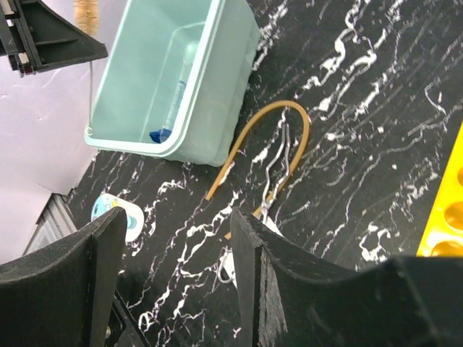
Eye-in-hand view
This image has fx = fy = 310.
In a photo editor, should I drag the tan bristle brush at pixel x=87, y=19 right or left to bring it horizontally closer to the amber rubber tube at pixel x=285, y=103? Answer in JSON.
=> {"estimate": "right"}
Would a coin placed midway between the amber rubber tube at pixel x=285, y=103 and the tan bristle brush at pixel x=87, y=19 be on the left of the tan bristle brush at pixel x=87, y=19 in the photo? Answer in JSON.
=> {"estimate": "no"}
